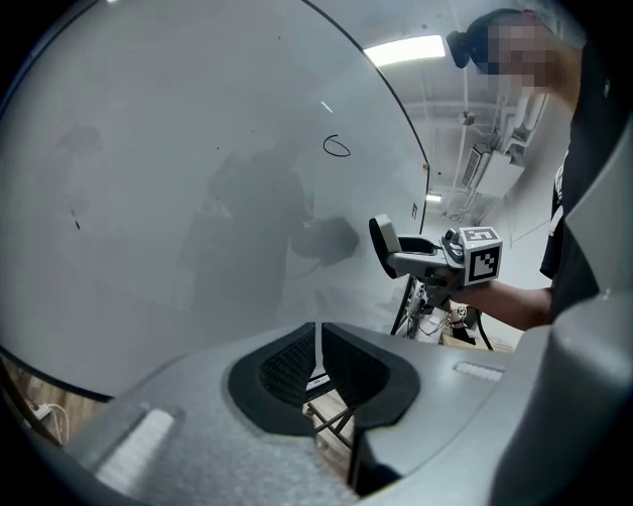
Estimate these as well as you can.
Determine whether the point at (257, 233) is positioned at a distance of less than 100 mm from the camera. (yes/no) No.
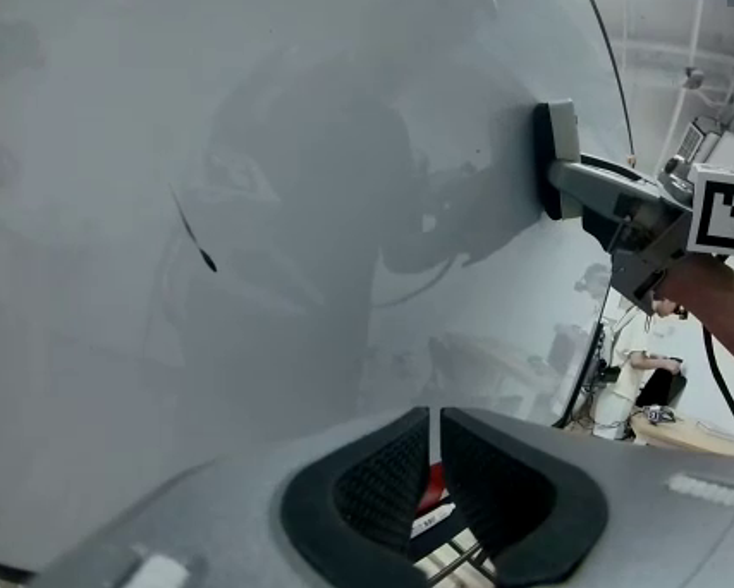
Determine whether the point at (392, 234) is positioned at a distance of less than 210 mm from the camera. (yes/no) Yes.
